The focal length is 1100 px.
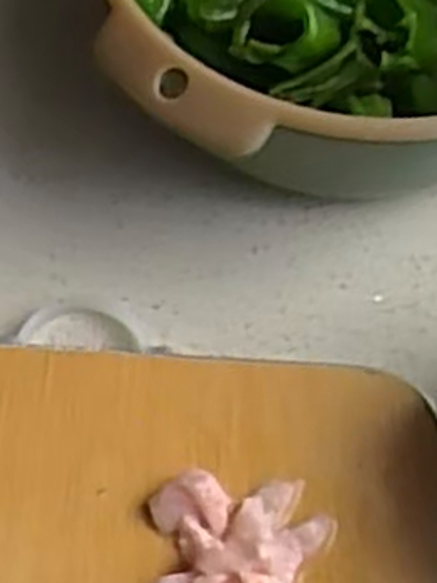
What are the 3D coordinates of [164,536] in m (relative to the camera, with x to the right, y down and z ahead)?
(-0.020, 0.089, 0.406)

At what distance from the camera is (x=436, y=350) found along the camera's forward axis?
1.544 feet

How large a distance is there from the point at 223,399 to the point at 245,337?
0.043m

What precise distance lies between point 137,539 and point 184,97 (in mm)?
165

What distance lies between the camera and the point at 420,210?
49.9 centimetres

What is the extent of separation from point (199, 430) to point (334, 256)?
10.9 centimetres

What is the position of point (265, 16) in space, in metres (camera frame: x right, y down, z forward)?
(0.020, -0.119, 0.472)

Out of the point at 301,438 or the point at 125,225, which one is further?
the point at 125,225

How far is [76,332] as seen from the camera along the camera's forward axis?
454 mm

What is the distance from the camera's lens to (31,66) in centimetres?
52.0

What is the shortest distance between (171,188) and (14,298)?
8.9 centimetres

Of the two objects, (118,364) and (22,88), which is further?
(22,88)

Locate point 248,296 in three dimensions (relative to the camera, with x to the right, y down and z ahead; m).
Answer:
(0.013, 0.002, 0.472)

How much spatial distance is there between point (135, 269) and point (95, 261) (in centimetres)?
1.8

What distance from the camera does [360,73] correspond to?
48.4 centimetres

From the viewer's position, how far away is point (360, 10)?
47.1 centimetres

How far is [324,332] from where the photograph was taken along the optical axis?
0.468 metres

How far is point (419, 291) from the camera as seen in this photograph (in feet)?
1.577

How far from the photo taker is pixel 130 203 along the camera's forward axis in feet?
1.611

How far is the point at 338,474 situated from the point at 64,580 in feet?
0.355
